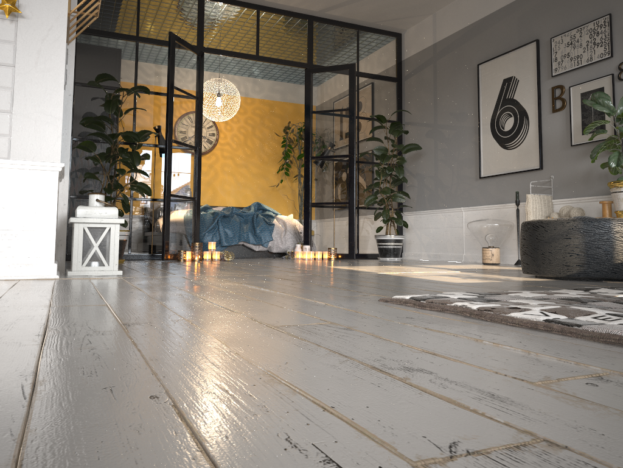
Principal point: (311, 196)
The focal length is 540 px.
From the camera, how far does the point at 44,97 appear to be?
279 cm

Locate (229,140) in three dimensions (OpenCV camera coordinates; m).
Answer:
(-1.35, -0.93, 8.87)

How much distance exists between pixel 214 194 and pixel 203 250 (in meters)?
2.48

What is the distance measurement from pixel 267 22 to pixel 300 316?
556cm

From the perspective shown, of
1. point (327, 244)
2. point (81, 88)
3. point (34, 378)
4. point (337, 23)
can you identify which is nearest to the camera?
point (34, 378)

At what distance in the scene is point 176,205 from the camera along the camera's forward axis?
5.50 m

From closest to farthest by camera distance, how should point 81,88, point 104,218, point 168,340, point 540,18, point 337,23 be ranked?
point 168,340
point 104,218
point 540,18
point 81,88
point 337,23

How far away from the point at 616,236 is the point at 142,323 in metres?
2.55

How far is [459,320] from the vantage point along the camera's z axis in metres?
1.37

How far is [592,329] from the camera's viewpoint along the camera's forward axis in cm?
110

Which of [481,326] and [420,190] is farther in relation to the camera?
[420,190]

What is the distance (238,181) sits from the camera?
8892 mm

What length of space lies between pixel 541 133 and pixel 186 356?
4.78 meters

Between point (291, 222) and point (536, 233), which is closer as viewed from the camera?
point (536, 233)

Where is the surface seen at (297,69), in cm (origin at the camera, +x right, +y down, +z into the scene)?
(-22, -205, 865)

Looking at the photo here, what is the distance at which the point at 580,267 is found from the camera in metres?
2.88

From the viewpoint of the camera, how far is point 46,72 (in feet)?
9.19

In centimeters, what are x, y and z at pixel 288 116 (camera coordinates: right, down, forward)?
(-41, -141, 935)

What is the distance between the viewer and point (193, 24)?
604cm

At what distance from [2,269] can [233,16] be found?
438 centimetres

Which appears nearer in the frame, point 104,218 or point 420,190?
point 104,218

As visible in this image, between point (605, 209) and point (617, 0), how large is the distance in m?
1.73

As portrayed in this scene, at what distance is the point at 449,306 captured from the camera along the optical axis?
1.52m
